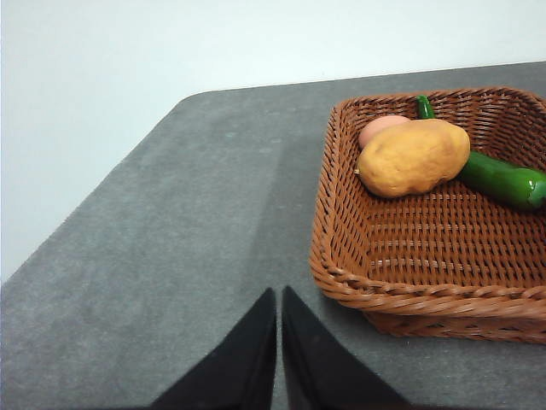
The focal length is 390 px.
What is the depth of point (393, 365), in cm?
22.3
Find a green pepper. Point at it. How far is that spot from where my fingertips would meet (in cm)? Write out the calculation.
Where the fingertips would meet: at (282, 298), depth ≈ 12.3 cm
Green pepper: at (499, 178), depth ≈ 30.7 cm
Ahead = object depth - fingertip depth = 30.7 - 12.3 = 18.4 cm
Right of the fingertips ≈ 17.2 cm
Down from the fingertips ≈ -5.1 cm
Distance = √(ahead² + right² + down²) = √(18.4² + 17.2² + (-5.1)²) = 25.7 cm
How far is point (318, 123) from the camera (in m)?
0.54
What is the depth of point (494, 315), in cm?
18.1
